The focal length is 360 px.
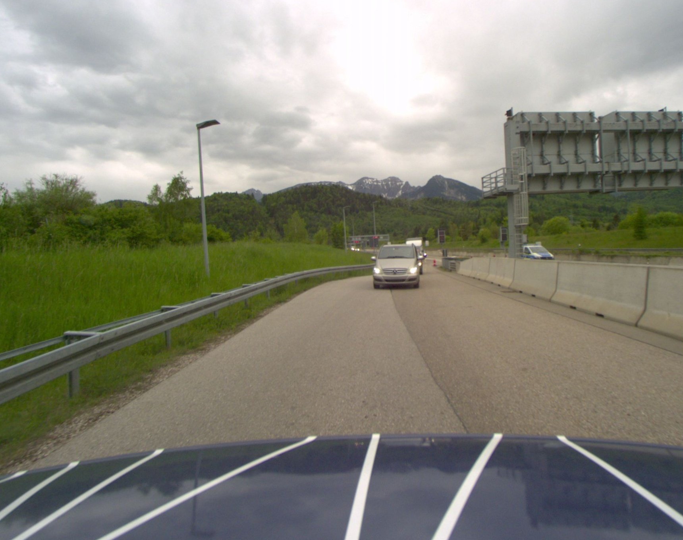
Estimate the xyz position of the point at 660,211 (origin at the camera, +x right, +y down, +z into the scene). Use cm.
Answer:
(6222, -1135, 6399)

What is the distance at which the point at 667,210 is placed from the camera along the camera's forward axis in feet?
209

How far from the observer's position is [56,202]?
59.0 feet

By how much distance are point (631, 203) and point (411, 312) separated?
8778 centimetres

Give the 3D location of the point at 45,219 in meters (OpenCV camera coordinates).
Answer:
(-13.35, -2.32, 17.86)

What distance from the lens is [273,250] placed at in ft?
98.6

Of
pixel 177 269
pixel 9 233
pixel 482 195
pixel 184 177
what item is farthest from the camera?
pixel 184 177

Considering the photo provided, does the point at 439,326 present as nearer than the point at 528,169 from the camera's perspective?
Yes

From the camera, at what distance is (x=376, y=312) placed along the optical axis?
972 cm

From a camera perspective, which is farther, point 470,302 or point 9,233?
point 9,233

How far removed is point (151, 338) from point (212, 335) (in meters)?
2.28

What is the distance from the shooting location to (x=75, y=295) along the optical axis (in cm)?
759

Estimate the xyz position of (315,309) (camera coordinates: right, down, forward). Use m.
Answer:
(-0.71, 1.15, 10.95)

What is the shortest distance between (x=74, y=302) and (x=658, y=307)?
11.2 meters

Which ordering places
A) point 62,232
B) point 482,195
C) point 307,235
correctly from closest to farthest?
point 62,232, point 482,195, point 307,235

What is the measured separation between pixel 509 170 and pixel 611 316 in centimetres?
1533

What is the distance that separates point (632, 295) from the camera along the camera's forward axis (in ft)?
21.6

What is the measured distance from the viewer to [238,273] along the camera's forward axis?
53.9 feet

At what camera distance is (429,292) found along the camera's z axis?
13789 millimetres

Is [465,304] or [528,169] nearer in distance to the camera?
[465,304]

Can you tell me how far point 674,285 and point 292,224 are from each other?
255 ft

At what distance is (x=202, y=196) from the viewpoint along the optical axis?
13651 mm

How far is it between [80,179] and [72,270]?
45.9ft
